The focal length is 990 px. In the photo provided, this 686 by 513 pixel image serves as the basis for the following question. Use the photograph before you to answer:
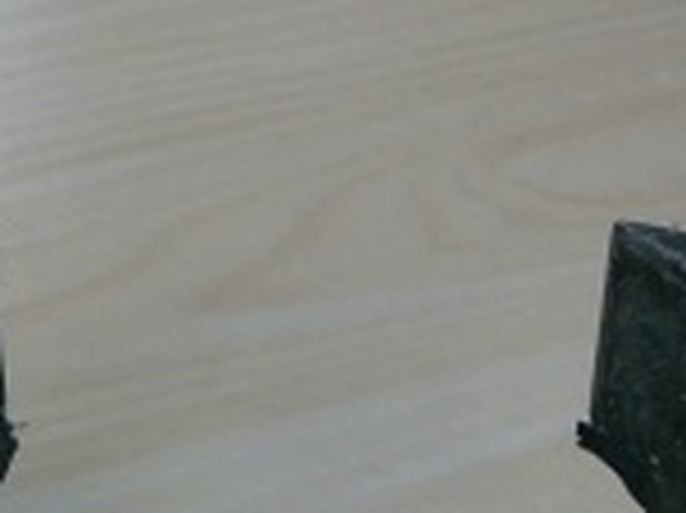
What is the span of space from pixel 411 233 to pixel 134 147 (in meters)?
0.07

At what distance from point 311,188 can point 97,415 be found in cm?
8.3

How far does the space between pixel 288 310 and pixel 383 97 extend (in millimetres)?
84

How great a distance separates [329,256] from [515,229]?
0.161 feet

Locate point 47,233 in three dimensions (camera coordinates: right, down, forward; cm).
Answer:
(-6.9, -0.5, 22.3)

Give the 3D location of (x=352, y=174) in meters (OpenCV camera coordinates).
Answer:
(0.002, -0.021, 0.254)

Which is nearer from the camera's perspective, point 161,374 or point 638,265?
point 638,265

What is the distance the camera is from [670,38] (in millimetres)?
323

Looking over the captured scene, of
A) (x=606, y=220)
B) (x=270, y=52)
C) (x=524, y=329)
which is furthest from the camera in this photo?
(x=270, y=52)

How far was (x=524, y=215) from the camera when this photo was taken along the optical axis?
0.26 metres

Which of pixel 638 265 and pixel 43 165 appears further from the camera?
pixel 43 165

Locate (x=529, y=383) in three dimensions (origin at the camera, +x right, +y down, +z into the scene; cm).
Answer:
(3.9, 2.7, 22.1)

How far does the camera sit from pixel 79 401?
0.20 metres

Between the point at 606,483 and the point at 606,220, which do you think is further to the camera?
the point at 606,220

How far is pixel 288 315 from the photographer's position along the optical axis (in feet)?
0.72

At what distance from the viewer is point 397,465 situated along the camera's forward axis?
201 millimetres

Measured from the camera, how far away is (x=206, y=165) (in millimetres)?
247

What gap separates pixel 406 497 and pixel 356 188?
8.4cm

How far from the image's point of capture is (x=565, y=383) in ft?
0.73

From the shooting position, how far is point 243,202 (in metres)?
0.24

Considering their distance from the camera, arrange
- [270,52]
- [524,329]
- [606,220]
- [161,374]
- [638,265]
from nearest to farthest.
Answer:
[638,265] → [161,374] → [524,329] → [606,220] → [270,52]

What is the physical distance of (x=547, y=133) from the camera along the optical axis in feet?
0.92

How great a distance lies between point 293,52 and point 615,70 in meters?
0.10
